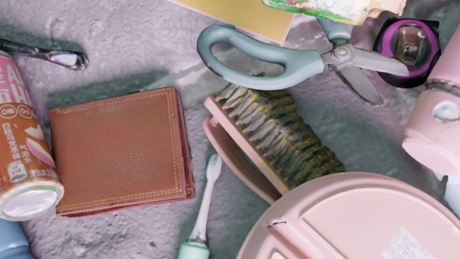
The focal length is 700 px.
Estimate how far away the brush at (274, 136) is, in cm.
57.7
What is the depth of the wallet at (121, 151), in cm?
60.8
